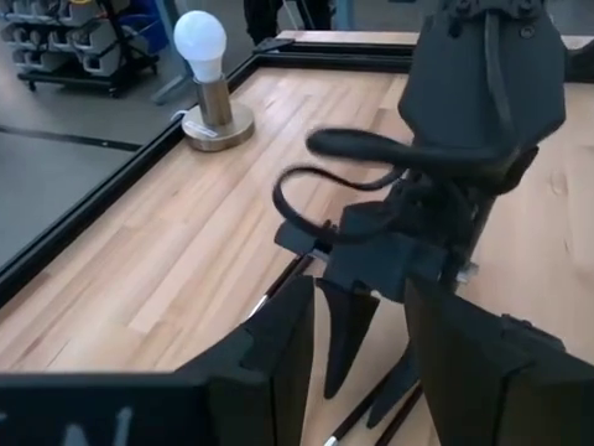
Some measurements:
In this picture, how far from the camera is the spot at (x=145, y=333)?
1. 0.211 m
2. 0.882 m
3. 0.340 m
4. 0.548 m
3
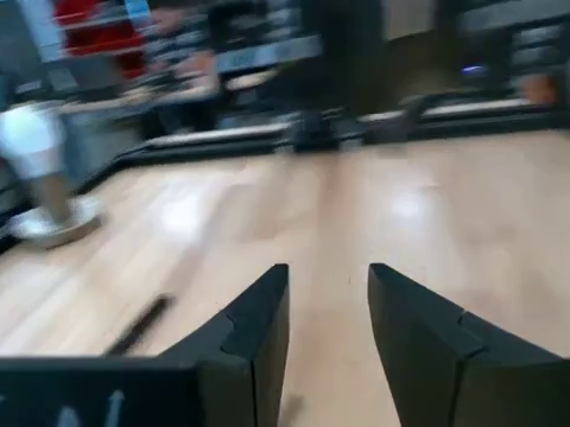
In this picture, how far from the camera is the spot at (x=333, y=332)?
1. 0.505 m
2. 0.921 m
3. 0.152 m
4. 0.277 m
4
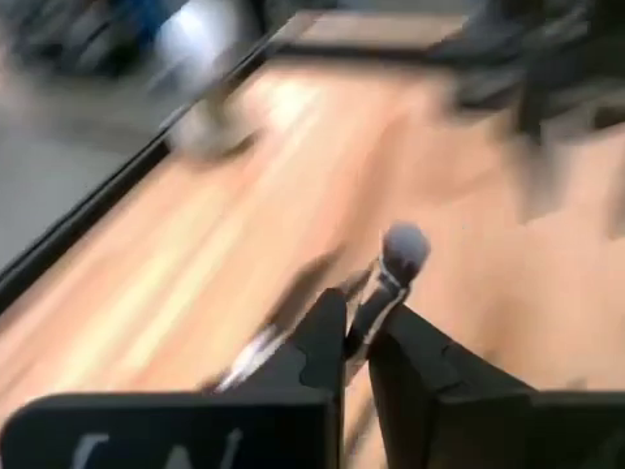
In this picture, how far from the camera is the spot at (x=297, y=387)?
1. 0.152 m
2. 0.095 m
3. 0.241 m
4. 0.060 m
4
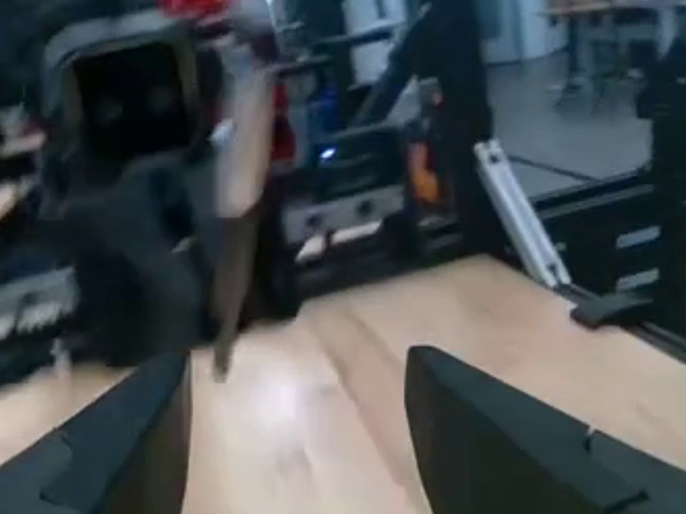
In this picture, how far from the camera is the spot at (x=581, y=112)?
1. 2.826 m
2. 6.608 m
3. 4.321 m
3
